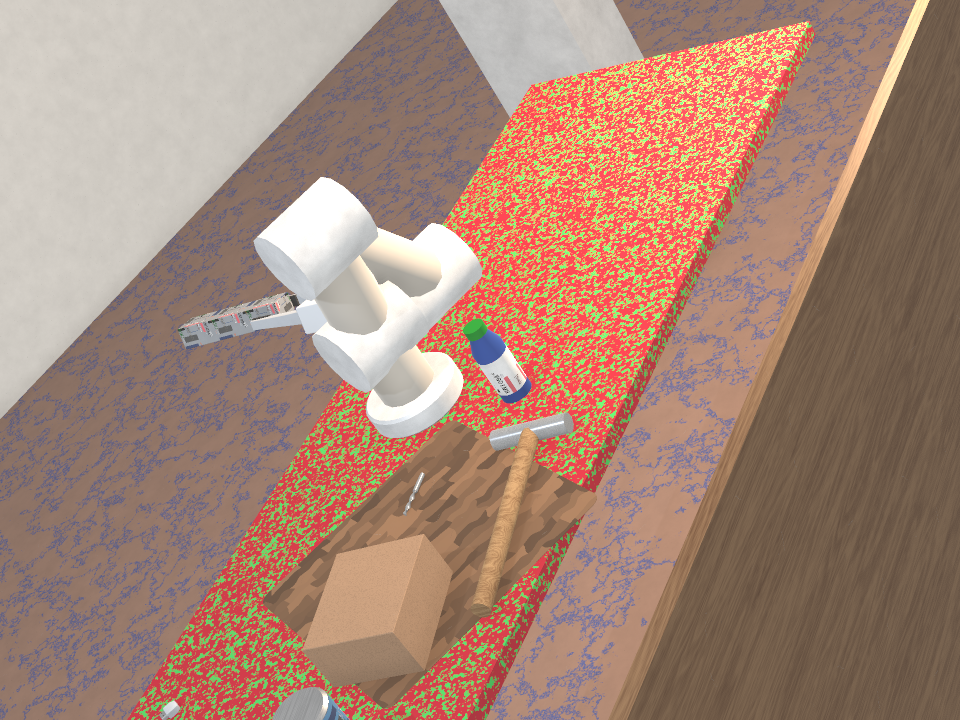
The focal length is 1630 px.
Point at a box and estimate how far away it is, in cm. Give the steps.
Location: (231, 320)
Edges: (180, 336), (292, 305)
Span in pixels = sqrt((292 - 180)**2 + (336 - 305)**2) = 116 px
True span ~ 19.3 cm
Depth = focal length * true span / span in pixels = 1630 * 19.3 / 116 = 271.2 cm
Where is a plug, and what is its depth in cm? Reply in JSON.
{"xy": [169, 710], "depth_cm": 206.0}
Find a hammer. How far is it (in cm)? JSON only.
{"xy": [512, 498], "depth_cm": 200.2}
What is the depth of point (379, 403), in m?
2.300
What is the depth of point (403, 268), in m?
2.235
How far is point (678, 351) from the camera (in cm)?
354.0
